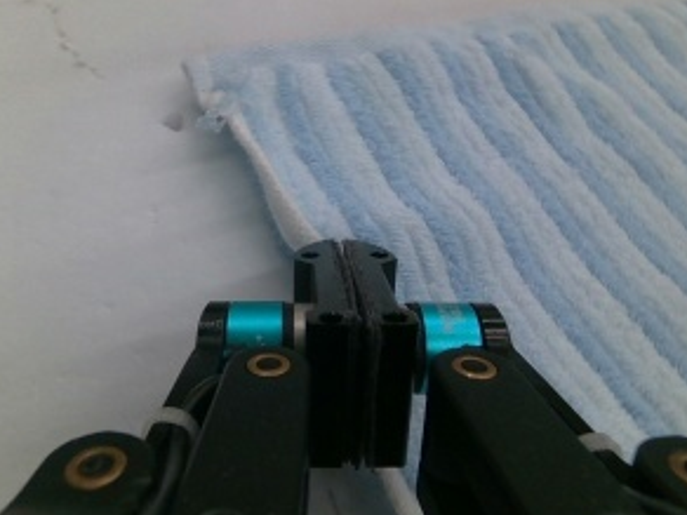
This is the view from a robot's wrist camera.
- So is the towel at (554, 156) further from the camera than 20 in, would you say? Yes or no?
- no
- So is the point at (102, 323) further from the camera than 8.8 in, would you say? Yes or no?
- no
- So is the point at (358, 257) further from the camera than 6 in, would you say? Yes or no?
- no
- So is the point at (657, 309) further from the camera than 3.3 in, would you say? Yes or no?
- yes
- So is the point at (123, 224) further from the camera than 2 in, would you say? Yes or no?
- yes
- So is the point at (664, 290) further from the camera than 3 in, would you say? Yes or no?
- yes
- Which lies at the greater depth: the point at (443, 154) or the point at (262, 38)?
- the point at (262, 38)
